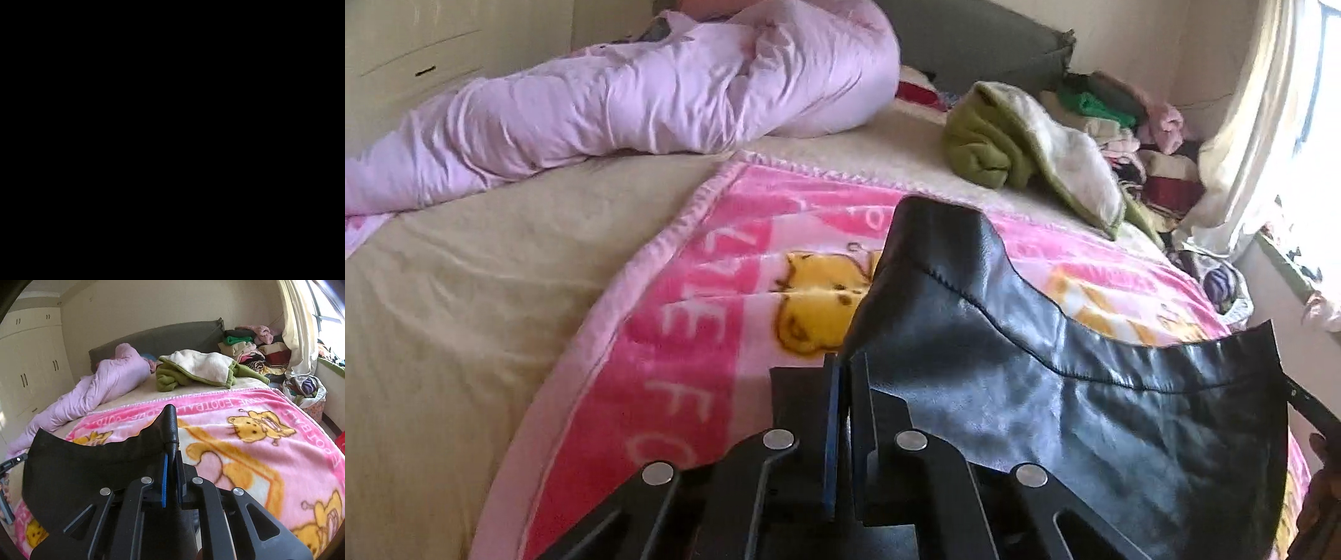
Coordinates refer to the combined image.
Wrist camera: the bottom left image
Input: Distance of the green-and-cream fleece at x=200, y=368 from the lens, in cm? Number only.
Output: 72.9
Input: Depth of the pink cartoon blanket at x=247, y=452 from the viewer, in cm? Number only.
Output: 26.1
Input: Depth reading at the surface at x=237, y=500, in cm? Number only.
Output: 5.3
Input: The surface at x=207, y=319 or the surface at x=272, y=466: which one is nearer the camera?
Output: surface at x=272, y=466
